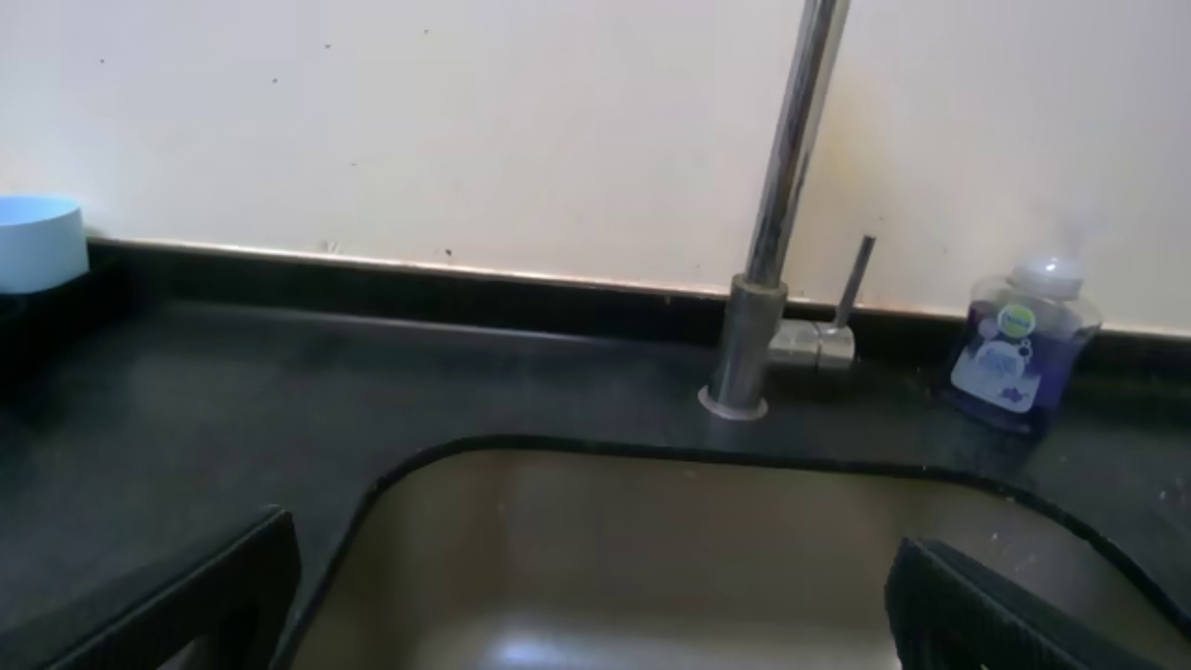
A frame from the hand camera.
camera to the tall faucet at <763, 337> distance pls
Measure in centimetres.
39.9 cm

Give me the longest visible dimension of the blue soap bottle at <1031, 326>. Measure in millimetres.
123 mm

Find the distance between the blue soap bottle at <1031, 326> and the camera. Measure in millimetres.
424 mm

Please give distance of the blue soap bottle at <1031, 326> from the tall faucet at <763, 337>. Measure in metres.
0.198 m

